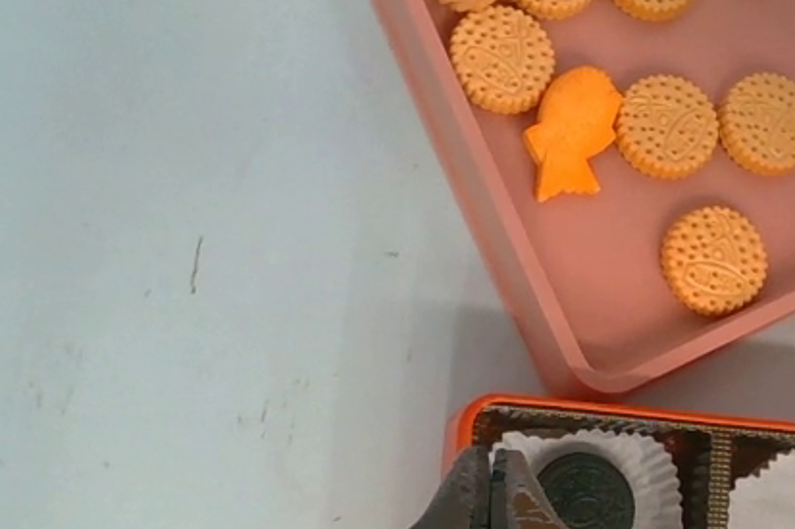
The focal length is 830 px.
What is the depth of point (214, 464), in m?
0.344
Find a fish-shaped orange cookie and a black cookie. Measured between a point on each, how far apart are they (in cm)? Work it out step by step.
Fish-shaped orange cookie: at (572, 135), depth: about 36.1 cm
Black cookie: at (584, 483), depth: about 35.2 cm
Difference in the image plane: about 15.1 cm
Depth difference = 36.1 - 35.2 = 0.9 cm
Straight-line distance = sqrt(difference in the image plane^2 + depth difference^2) = sqrt(15.1^2 + 0.9^2) = 15.1 cm
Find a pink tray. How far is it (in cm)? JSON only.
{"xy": [566, 251], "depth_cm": 37.0}
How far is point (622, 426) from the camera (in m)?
0.337
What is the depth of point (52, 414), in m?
0.336
